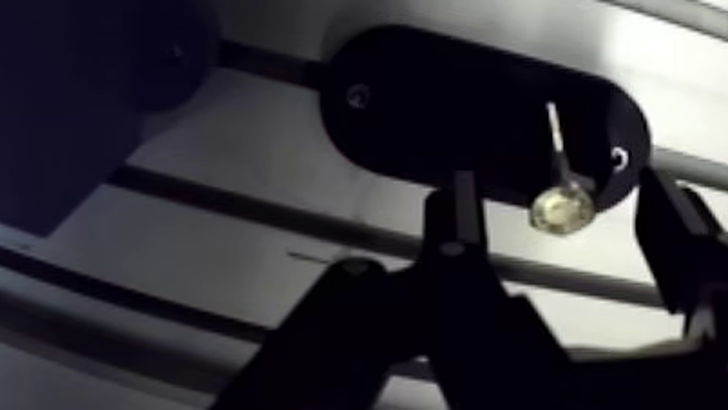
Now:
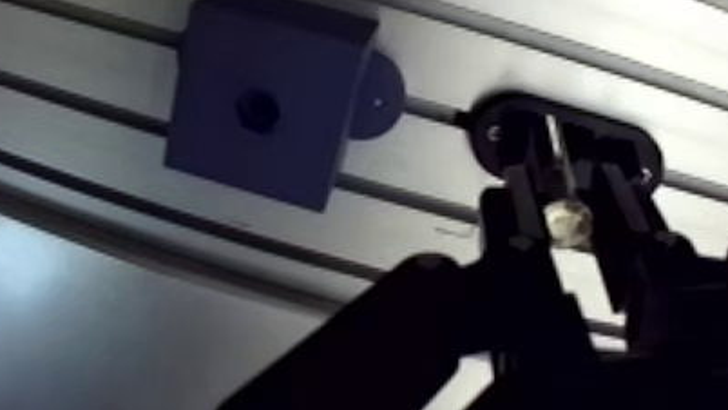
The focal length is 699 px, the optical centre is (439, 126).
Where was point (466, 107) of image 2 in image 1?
[314, 55]
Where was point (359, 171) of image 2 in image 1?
[160, 164]
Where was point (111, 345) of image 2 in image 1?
out of view
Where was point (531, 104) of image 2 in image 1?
[418, 45]
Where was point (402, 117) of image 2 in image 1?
[215, 74]
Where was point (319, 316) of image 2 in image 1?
[139, 379]
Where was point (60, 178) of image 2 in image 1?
out of view
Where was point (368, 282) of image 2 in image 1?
[204, 330]
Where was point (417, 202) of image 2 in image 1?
[260, 211]
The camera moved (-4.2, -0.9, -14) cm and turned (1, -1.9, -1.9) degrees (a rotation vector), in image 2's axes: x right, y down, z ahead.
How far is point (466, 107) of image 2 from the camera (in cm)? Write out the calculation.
In image 1: (314, 55)
Lens distortion: small
Without the rotation = (314, 55) rotated by (-1, 1.9, 1.9) degrees = (340, 64)
Shift in x = 340 - 466 = -126 px
Pixels from centre = 340 - 439 = -99 px
Depth = (focal length × move right - pixels from centre × move ahead) / shift = (699 × (-4.2) - (-99) × (-14)) / (-126) = (-2935.8 - 1386) / (-126) = -4321.8 / (-126) = 34.3 cm
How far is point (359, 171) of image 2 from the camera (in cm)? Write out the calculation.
In image 1: (160, 164)
Lens distortion: too large to triangulate
Depth by eye ≈ 36.2 cm
